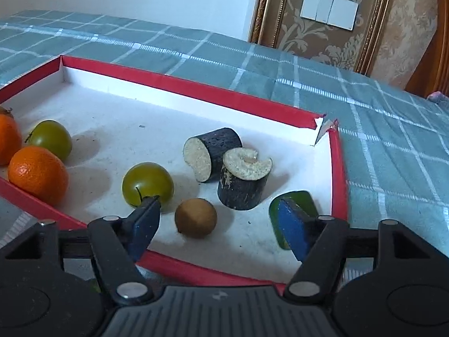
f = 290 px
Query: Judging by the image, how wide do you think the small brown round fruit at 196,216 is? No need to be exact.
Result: 26 millimetres
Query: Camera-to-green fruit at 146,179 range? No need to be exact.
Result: 179 millimetres
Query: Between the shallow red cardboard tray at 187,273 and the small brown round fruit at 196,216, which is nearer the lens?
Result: The shallow red cardboard tray
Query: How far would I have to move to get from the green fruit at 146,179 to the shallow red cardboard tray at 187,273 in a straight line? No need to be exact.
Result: 66 millimetres
